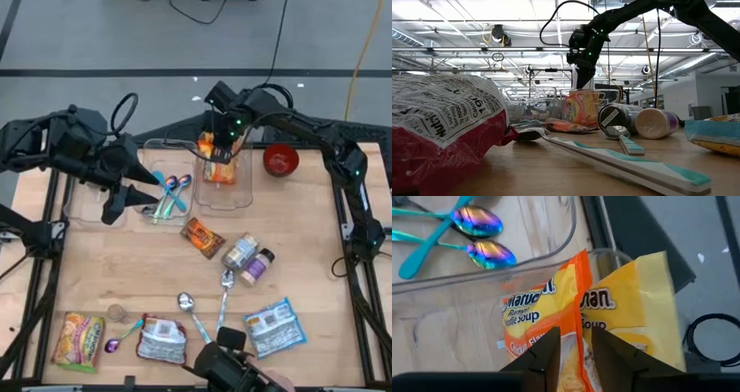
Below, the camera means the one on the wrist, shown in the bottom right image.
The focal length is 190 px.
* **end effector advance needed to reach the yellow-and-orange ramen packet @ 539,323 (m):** 0.037
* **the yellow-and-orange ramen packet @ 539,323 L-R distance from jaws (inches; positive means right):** -1.0
